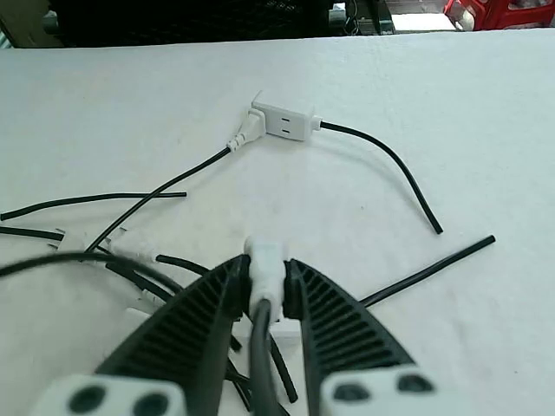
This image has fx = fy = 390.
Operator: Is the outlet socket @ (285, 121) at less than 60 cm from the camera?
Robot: yes
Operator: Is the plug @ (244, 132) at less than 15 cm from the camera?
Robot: no
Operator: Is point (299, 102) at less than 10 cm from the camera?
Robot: no
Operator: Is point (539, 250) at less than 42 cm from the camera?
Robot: yes
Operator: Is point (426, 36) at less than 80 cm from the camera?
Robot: yes
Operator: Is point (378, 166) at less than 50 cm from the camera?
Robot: yes
